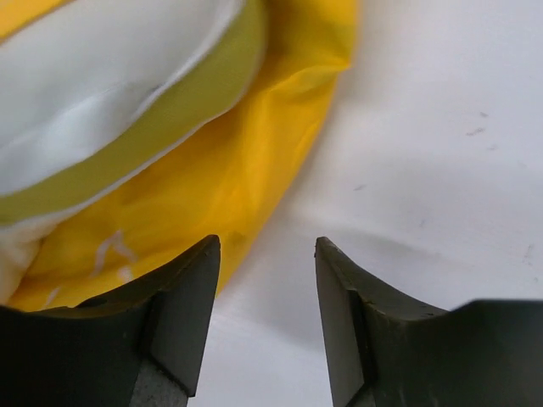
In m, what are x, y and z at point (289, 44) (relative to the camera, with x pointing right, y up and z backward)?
(0.006, 0.093, -0.197)

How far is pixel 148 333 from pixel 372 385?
0.153 feet

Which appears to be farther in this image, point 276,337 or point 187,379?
point 276,337

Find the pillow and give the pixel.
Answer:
(92,92)

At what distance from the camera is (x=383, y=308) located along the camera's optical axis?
72 mm

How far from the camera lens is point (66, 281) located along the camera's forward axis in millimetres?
218

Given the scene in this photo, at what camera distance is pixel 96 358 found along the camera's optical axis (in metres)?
0.054

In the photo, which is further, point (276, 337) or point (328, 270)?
point (276, 337)

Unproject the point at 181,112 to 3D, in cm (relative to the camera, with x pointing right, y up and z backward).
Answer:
(-5.3, 4.9, -18.2)

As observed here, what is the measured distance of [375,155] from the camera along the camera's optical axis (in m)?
0.213

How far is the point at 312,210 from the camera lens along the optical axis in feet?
0.713

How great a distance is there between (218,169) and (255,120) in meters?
0.041

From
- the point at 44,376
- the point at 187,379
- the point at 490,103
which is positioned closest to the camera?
the point at 44,376

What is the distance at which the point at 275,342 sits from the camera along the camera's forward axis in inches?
8.94

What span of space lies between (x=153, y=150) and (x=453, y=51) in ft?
0.631

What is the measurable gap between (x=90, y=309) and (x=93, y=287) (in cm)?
16.8

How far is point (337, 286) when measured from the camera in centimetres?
9.2

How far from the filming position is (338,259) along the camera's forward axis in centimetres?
11.1
